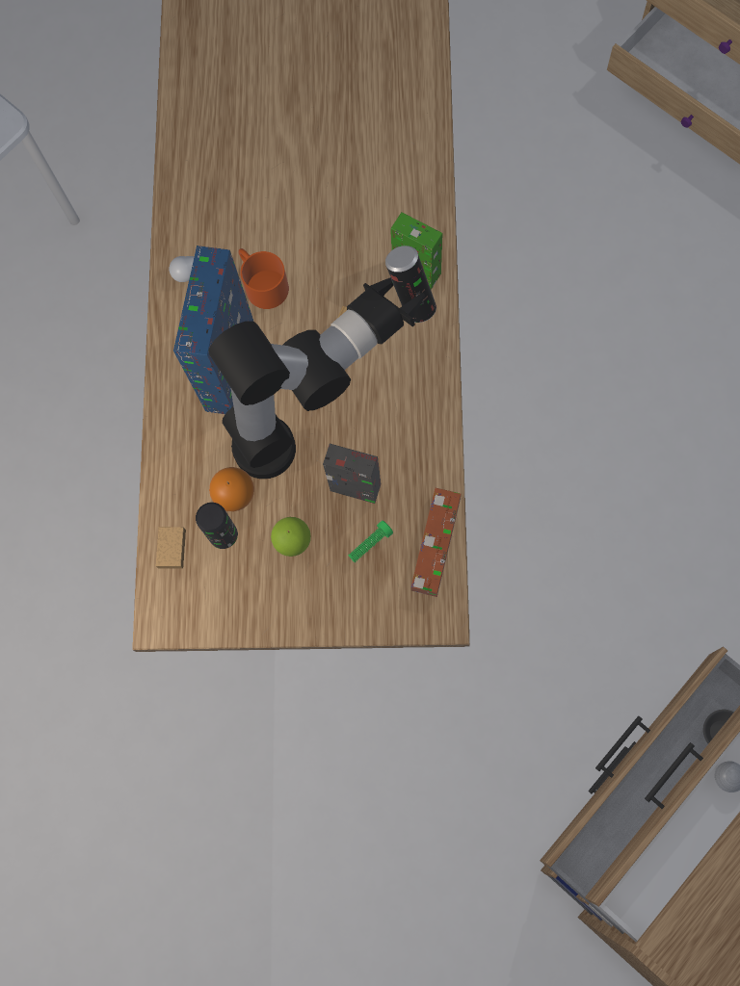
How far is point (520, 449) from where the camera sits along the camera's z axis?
116.01 inches

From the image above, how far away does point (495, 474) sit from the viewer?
2932 millimetres

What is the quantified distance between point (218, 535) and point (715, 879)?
104.4 cm

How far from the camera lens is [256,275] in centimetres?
221.3

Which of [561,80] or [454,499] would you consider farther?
[561,80]

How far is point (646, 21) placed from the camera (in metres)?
2.907

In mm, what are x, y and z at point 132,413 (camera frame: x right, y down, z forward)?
(-619, -207, 3017)

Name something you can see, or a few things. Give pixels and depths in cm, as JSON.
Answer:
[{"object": "can", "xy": [410, 280], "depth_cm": 181.3}, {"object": "box", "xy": [420, 241], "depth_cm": 204.3}]

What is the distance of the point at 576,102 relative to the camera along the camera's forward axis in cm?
320.9

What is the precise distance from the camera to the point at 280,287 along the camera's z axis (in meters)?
2.145

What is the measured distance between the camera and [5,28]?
131.99 inches

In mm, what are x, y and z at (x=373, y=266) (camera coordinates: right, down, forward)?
(6, -434, 2213)

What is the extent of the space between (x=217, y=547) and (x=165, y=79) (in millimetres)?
986

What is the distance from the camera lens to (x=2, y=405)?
3.038m

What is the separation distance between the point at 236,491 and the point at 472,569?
38.92 inches

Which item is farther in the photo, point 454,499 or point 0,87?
point 0,87

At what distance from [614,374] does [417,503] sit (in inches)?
43.58

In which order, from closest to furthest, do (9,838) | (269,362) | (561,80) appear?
(269,362) < (9,838) < (561,80)
